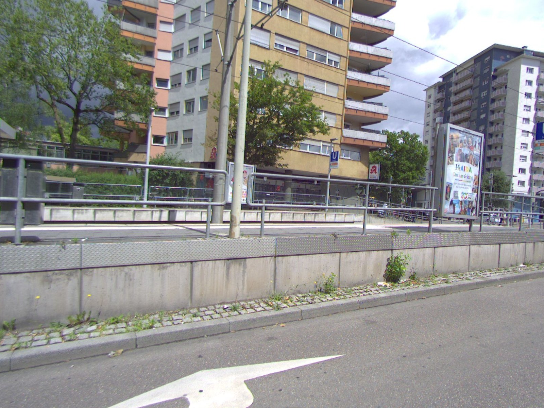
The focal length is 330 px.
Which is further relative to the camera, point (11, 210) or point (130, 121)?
point (130, 121)

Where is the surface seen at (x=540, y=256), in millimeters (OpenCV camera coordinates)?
(7307, 1380, 8670)

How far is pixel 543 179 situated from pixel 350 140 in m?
69.7

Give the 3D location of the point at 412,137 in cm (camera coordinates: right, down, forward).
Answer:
(1820, -829, 4227)

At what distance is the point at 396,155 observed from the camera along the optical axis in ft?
132

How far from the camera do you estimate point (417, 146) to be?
40.4m

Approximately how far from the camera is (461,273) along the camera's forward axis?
662 centimetres

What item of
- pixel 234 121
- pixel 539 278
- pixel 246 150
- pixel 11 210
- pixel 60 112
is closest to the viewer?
pixel 11 210

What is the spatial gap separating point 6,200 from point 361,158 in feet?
108

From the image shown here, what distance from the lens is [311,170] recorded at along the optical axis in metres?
32.6

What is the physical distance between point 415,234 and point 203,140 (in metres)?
26.1

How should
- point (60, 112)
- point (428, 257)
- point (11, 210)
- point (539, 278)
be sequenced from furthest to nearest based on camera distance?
point (60, 112)
point (539, 278)
point (428, 257)
point (11, 210)

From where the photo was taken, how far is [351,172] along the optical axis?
110ft

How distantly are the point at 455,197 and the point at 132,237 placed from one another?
6.34 meters

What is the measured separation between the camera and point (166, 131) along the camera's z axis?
3463 cm

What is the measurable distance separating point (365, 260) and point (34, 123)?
32.5 m

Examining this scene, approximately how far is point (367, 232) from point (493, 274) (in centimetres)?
333

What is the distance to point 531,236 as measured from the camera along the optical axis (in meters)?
8.45

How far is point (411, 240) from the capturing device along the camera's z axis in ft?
20.4

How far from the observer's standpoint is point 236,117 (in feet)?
15.3

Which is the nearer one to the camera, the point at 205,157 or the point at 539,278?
the point at 539,278

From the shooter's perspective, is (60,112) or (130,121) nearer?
(130,121)

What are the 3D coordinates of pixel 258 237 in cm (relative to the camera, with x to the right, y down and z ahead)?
(-18, 45, 473)
